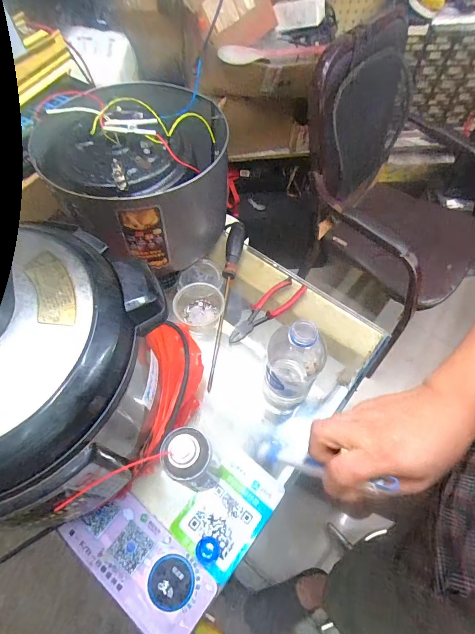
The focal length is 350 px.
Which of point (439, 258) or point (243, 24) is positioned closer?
point (243, 24)

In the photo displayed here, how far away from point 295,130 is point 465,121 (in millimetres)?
767

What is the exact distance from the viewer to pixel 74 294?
0.307m

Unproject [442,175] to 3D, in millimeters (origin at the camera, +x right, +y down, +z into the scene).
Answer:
(900, -619, 1532)

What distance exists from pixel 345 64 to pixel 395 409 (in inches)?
38.24

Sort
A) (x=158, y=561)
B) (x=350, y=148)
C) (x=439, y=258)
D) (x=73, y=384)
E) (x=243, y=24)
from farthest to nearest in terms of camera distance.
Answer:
(x=439, y=258) → (x=350, y=148) → (x=243, y=24) → (x=158, y=561) → (x=73, y=384)

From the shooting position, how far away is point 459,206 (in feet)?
4.886

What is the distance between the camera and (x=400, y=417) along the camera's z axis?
0.327m

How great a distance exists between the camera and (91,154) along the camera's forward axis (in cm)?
50.9

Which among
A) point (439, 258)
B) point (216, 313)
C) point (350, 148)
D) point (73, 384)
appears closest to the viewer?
point (73, 384)

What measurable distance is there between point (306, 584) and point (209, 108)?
1.231 meters

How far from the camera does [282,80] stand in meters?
1.081

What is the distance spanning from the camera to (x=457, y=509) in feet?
1.051

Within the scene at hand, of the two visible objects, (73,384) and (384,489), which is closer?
(73,384)

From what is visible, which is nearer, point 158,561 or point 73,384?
point 73,384

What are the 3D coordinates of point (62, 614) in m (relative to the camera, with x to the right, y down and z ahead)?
(-0.602, 1.022, 1.201)

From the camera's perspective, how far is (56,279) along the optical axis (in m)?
0.308

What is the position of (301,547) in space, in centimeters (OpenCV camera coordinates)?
(21.8, 78.7, 119.3)

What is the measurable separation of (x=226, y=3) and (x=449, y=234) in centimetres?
131.1

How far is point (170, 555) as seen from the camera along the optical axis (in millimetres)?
413

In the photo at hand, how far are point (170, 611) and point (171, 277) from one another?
17.59 inches

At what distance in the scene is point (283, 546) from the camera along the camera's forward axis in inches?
47.00

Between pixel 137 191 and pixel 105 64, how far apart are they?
0.685 meters
